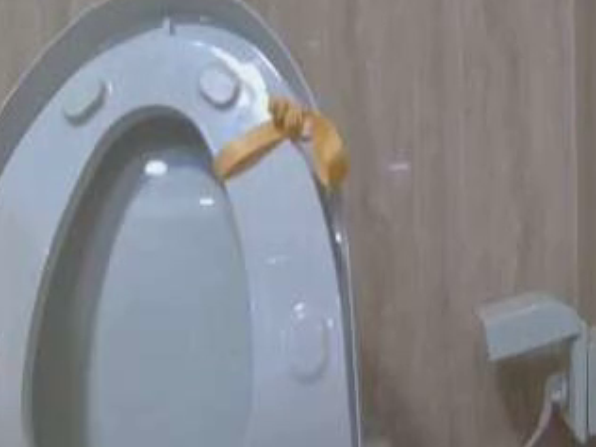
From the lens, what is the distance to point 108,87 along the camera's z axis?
612mm

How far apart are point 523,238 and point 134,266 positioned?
469 mm

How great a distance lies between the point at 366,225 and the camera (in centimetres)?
81.0

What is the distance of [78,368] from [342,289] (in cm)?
27.0

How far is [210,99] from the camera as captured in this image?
58.2cm

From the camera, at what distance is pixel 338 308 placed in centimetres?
47.3

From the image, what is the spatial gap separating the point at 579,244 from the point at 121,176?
1.782 ft

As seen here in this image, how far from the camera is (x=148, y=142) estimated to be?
0.613 m

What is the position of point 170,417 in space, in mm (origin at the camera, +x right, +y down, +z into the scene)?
(-118, 137, 585)

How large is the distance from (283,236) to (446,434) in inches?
14.74

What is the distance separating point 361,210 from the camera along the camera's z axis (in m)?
0.813

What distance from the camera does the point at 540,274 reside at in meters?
0.751

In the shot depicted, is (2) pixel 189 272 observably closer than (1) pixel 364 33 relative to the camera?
Yes

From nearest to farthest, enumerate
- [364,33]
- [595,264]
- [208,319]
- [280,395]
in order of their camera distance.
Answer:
1. [280,395]
2. [208,319]
3. [595,264]
4. [364,33]

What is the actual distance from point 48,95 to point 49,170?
0.226ft

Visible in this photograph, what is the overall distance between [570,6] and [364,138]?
0.297m

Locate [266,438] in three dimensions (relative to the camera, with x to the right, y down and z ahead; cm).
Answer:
(-2.3, 12.3, 46.4)

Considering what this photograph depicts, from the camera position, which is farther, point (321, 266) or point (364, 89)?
point (364, 89)

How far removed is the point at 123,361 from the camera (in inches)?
23.69

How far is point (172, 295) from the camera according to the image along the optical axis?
603 mm

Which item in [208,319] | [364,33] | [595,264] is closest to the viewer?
[208,319]

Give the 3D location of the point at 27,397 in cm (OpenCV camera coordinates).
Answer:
(-23.0, 11.3, 55.3)

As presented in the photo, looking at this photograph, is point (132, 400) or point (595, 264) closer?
point (132, 400)
